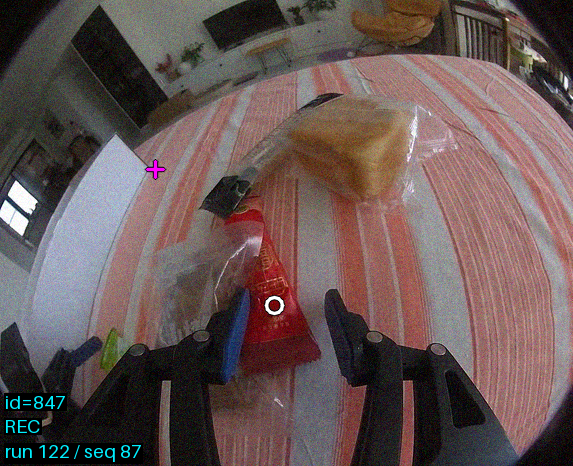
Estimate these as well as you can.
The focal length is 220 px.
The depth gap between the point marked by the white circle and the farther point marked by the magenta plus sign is twenty-one centimetres.
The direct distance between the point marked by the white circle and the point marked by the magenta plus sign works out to thirty-four centimetres.
